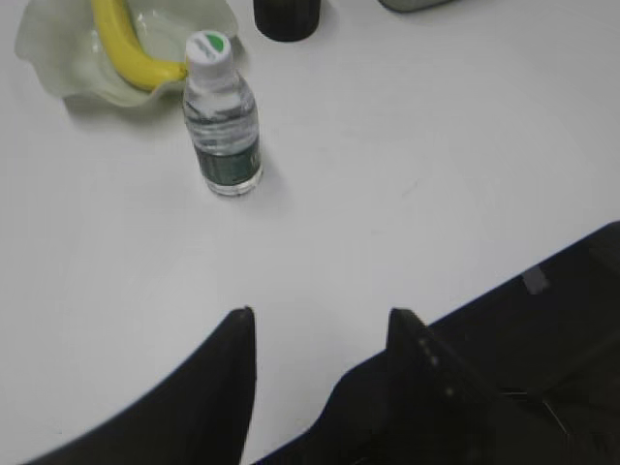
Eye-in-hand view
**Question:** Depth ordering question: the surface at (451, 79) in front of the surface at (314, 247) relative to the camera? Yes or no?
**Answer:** No

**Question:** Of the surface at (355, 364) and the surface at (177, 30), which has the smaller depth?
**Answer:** The surface at (355, 364)

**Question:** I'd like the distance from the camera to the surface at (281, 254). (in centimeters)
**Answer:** 43.6 cm

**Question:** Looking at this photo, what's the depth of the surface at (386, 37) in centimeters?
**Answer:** 56.5 cm

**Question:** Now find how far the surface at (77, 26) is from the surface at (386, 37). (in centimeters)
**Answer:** 34.7 cm

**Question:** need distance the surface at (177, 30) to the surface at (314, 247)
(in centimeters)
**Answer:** 30.9 cm

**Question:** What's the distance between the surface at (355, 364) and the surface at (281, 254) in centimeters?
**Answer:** 11.6 cm

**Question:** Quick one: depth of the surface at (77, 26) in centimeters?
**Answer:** 52.9 cm

